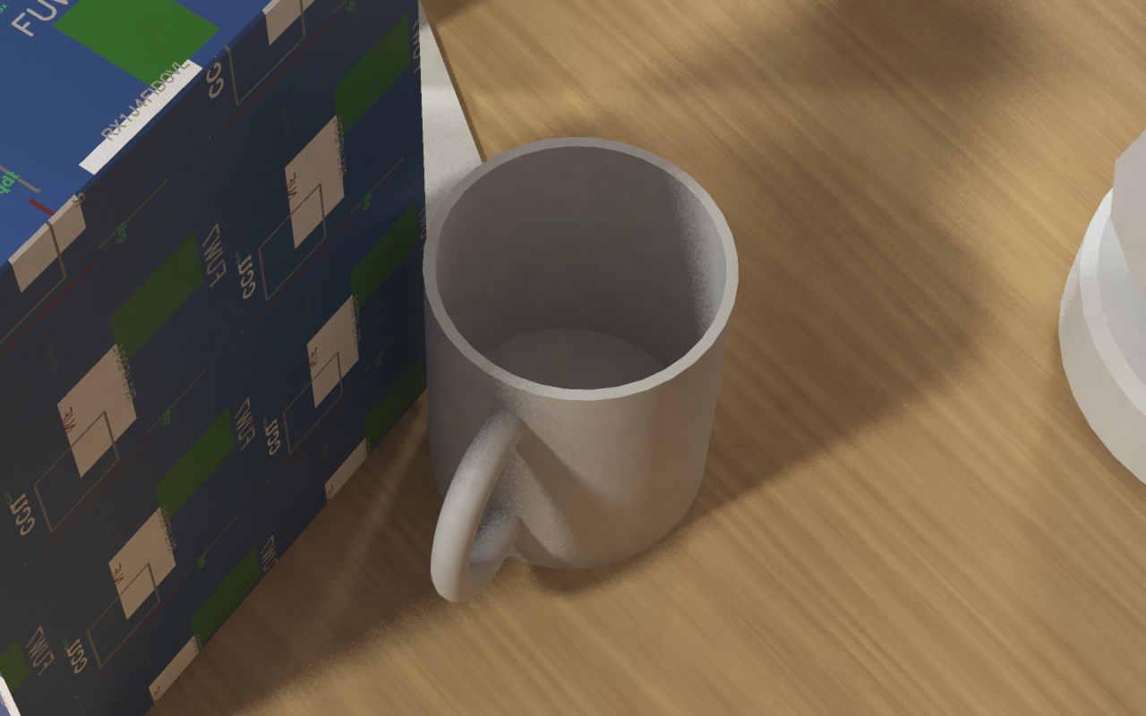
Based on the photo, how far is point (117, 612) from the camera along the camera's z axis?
535 millimetres

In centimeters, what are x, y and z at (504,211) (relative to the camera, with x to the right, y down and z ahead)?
(-1.8, -3.9, 59.1)

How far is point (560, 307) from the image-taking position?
25.27 inches

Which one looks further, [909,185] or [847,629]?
[909,185]

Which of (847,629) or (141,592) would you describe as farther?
(847,629)

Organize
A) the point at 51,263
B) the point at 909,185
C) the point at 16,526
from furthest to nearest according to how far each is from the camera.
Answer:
the point at 909,185 > the point at 16,526 > the point at 51,263

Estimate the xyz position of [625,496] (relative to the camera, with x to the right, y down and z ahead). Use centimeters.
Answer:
(1.4, 3.6, 58.4)

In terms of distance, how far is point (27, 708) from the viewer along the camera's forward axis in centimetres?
52.0

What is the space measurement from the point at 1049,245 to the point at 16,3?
1.148 feet

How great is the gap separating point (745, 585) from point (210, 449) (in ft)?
0.53

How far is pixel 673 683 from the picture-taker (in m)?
0.60

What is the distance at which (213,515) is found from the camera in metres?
0.56

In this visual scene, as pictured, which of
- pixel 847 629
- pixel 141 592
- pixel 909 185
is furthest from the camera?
pixel 909 185

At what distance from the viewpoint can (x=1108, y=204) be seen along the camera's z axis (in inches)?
25.41

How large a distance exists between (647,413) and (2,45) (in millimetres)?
188

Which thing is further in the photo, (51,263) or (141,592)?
(141,592)

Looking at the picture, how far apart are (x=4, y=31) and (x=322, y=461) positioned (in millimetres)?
193

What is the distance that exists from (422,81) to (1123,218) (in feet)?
0.75

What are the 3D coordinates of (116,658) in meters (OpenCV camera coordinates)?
(-0.112, 0.074, 0.550)

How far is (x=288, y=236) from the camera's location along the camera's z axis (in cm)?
50.6

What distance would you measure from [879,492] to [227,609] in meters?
0.18

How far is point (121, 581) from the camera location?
1.730 feet

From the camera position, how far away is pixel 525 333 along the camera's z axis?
0.65 m
